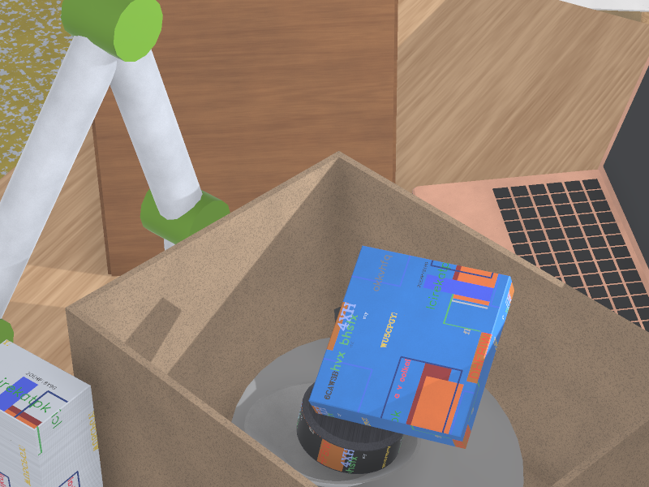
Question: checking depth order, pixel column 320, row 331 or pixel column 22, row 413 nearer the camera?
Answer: Pixel column 22, row 413

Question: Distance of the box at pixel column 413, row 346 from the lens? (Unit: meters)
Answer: 1.43 meters

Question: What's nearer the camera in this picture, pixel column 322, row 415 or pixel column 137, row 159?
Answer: Pixel column 322, row 415

